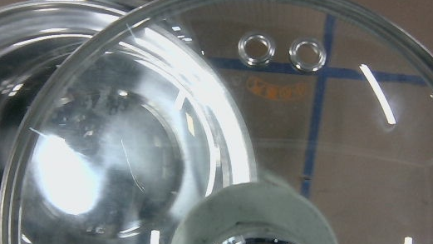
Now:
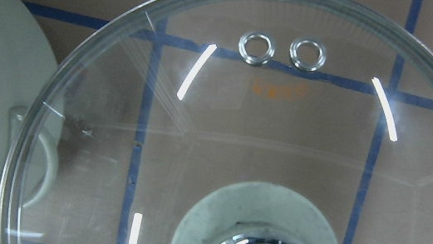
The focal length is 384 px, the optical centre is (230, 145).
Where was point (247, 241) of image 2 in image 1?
moved
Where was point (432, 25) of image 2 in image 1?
out of view
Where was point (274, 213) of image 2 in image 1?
moved
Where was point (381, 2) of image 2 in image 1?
out of view
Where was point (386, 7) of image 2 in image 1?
out of view
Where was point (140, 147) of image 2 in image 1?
[307, 180]
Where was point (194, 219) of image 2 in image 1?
moved
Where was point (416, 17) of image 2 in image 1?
out of view
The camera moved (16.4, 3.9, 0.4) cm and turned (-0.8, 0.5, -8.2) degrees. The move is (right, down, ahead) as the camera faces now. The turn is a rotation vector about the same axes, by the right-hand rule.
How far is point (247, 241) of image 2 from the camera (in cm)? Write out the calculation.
Same point in image 1: it moved, so can't triangulate
Depth: about 13.7 cm
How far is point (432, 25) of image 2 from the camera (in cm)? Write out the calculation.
Same point in image 1: out of view, so can't triangulate
Depth: about 37.5 cm
